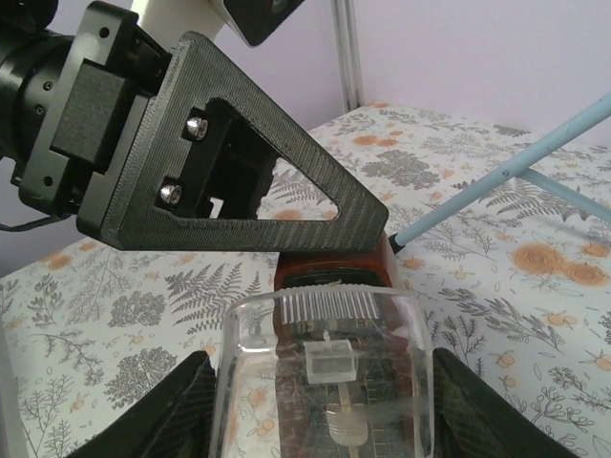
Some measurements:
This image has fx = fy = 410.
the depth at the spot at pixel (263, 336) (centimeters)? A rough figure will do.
9 cm.
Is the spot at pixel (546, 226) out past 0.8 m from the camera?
No.
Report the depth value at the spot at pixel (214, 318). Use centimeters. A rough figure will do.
41 cm.
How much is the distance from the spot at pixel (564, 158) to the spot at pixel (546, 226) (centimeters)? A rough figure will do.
16 cm.
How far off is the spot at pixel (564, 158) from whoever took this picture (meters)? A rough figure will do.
0.53 m.
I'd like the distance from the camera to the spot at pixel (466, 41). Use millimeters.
620 mm.
